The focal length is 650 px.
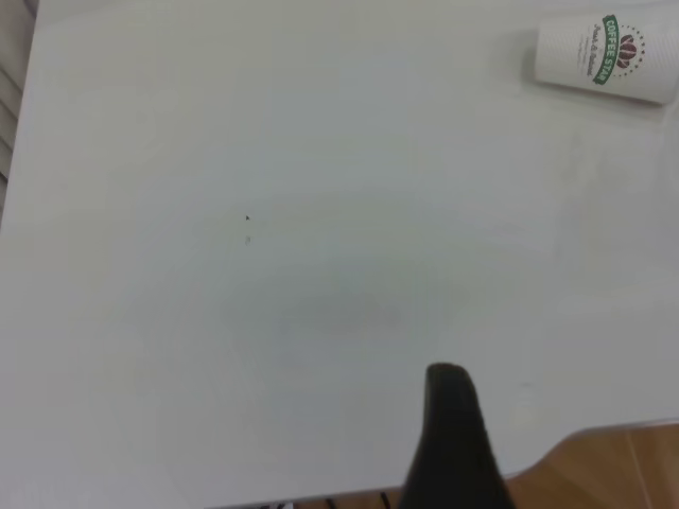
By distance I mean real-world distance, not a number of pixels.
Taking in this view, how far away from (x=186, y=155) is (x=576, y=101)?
0.353m

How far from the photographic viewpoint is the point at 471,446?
0.095 meters

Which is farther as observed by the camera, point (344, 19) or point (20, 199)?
point (344, 19)

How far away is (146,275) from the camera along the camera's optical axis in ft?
1.745

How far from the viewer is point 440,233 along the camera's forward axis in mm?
537

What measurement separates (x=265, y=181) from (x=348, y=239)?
0.303 feet

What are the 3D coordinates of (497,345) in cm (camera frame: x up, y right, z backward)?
(-6.3, 11.4, -49.4)

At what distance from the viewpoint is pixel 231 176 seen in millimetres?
570

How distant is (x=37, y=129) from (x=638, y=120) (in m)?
0.539

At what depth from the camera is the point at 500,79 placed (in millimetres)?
603

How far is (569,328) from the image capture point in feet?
1.631

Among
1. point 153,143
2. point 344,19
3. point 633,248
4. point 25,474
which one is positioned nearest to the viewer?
point 25,474

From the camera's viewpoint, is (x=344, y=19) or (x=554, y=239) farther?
(x=344, y=19)

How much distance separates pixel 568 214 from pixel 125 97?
1.354 feet

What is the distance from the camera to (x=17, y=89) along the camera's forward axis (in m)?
0.628

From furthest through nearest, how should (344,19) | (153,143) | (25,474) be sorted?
(344,19) → (153,143) → (25,474)

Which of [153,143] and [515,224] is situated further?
[153,143]

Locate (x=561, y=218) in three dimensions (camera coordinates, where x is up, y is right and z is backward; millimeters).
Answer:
(36, 177, -538)

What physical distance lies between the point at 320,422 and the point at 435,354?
0.327 feet

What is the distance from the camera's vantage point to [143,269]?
534 millimetres

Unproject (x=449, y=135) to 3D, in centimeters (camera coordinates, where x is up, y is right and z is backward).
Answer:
(11.3, 9.1, -57.9)

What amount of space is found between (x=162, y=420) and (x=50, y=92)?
342 mm

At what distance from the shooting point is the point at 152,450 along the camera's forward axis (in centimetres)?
47.1
